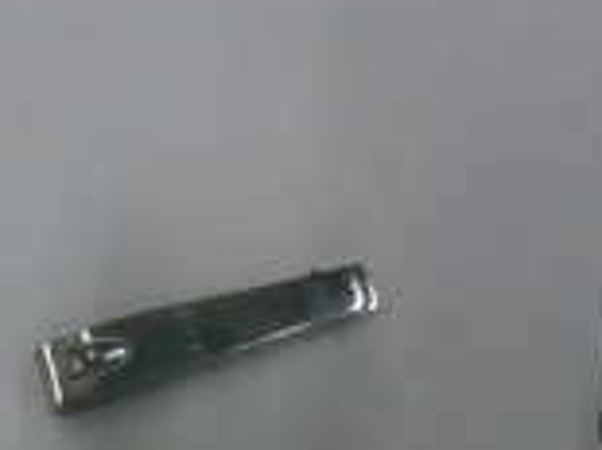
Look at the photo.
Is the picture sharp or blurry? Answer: The picture is somewhat blurry, with little fine detail.
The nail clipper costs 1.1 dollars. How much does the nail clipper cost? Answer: The nail clipper costs 1.1 dollars.
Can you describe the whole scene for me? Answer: A metal nail clipper lies at an angle on a plain grey surface, in the lower left part of the view. The rest of the surface is mostly empty, apart from a small dark bit at the right edge near the bottom.
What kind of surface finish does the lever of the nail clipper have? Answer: Smooth and shiny
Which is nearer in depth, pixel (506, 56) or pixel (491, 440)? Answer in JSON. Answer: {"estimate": "pixel (491, 440)"}
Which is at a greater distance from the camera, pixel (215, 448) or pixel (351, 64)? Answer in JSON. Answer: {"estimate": "pixel (351, 64)"}
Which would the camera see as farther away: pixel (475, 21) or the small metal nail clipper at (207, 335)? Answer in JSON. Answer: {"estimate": "pixel (475, 21)"}
